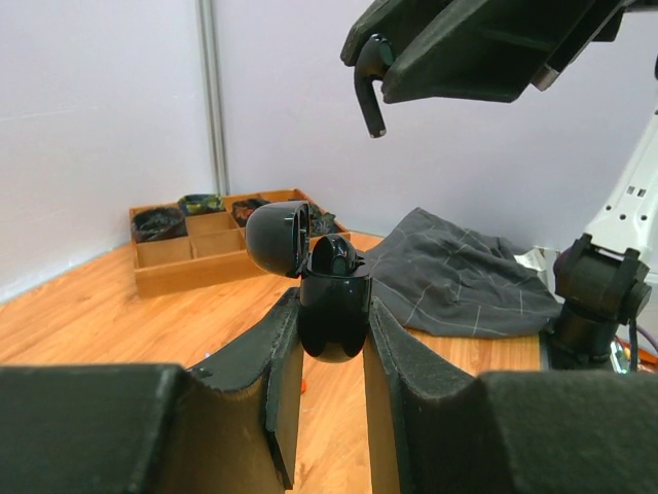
Planning a pinch grasp on the grey cloth: how wide is it? Tell me briefly.
Answer:
Roughly 278 mm.
Tell me which of the grey cloth and the black earbud located at (375, 59) sits nearer to the lens. Answer in a sentence.
Answer:
I'd say the black earbud.
Next, the distance between the grey cloth located at (448, 280) and the black earbud located at (375, 59). Answer in a sentence.
Answer:
It's about 490 mm.
